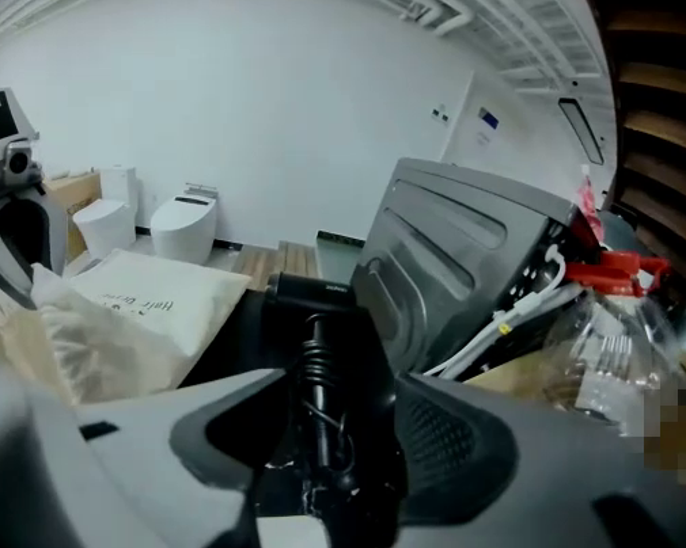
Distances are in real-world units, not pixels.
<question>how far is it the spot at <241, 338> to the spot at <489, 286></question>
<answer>35.0 cm</answer>
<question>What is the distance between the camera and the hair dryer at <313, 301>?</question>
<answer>24.3 cm</answer>
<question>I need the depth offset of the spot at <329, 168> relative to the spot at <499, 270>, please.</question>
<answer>139.4 cm</answer>
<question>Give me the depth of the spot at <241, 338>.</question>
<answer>23.7 cm</answer>
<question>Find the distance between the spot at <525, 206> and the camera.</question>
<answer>22.0 cm</answer>
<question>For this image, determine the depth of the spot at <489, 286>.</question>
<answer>26.4 cm</answer>
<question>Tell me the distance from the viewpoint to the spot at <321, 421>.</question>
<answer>13.0 cm</answer>
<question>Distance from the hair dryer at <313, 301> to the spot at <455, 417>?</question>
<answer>20.3 cm</answer>
